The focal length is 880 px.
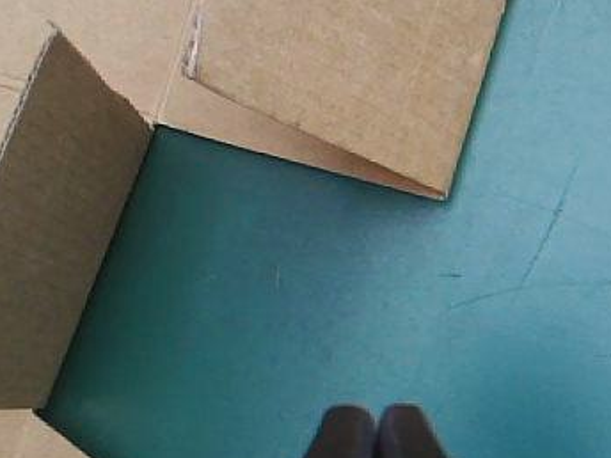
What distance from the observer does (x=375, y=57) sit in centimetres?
23.6

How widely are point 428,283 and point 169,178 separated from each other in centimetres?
9.3

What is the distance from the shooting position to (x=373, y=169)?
275 millimetres

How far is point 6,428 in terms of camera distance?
11.52 inches

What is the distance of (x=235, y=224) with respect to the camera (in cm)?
28.6

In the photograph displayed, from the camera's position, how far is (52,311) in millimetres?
275

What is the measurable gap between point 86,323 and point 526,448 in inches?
5.77

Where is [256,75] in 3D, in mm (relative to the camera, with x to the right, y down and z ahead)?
(-11, -36, 210)

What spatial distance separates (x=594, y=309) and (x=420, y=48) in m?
0.092

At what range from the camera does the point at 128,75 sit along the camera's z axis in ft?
0.994

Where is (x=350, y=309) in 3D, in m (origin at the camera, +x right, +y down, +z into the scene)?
(0.014, 0.025, 0.272)

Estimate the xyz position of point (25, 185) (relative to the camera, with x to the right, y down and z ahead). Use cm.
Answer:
(-7.4, -1.1, 24.0)

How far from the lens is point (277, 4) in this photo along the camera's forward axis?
0.211m

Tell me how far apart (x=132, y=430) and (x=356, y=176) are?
108mm

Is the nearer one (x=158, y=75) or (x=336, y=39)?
(x=336, y=39)

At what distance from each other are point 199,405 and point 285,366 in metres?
0.030

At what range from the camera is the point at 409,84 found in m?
0.248

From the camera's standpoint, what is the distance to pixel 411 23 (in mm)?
245

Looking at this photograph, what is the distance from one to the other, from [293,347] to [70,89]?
10.1cm
